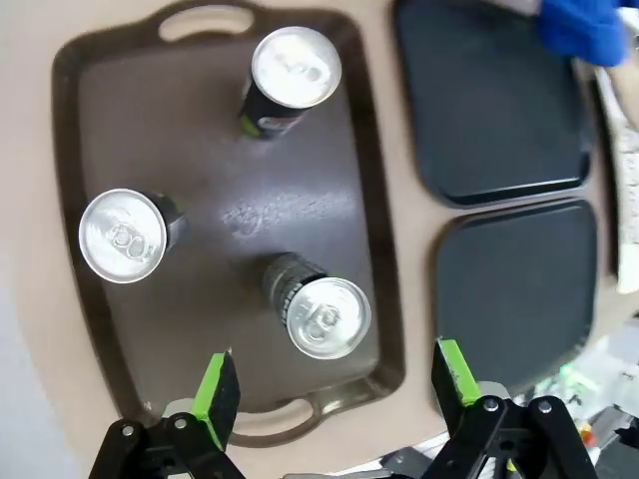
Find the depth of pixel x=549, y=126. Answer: 41.3 cm
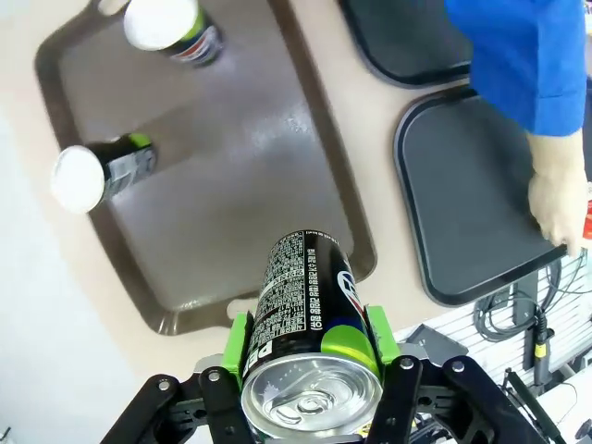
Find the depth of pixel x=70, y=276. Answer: 37.9 cm
